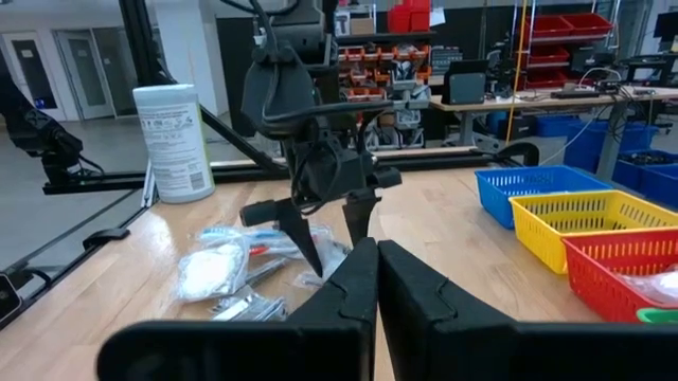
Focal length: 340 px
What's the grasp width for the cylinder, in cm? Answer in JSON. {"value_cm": 9.5}
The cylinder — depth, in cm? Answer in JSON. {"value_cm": 58.2}
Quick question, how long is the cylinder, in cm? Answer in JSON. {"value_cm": 20.7}
